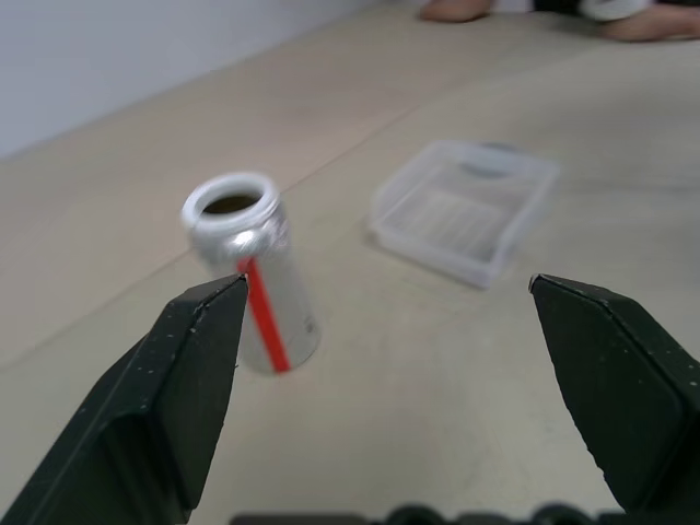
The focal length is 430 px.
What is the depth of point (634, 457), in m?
0.067
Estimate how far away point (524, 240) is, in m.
0.294
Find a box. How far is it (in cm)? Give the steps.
Pixel: (465, 210)
Endpoints: (394, 174), (526, 230)
Apparent span = sqrt((526 - 394)^2 + (230 - 174)^2) = 143 px
True span ≈ 10.7 cm
Distance = focal length * true span / apparent span = 430 * 10.7 / 143 = 32.2 cm
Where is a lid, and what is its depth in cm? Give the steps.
Pixel: (487, 166)
Endpoints: (393, 174), (529, 231)
Apparent span = sqrt((529 - 393)^2 + (231 - 174)^2) = 147 px
True span ≈ 11.0 cm
Distance = focal length * true span / apparent span = 430 * 11.0 / 147 = 32.2 cm
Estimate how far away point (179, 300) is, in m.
0.078
